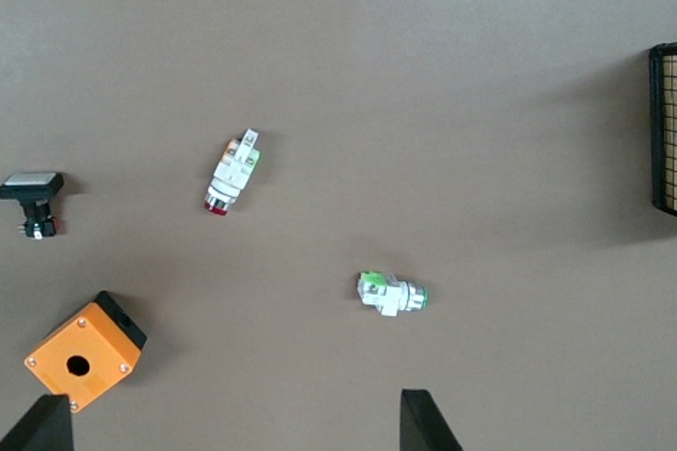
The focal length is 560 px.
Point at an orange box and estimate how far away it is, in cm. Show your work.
Pixel: (92, 352)
Edges: (63, 324), (115, 384)
Span in the image = √((115 − 63)² + (384 − 324)²) = 79 px
Real span ≈ 7.3 cm
Depth = focal length × real span ÷ span in the image = 560 × 7.3 ÷ 79 = 51.7 cm
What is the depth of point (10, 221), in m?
0.549
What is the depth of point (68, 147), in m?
0.532
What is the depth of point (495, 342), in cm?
57.8
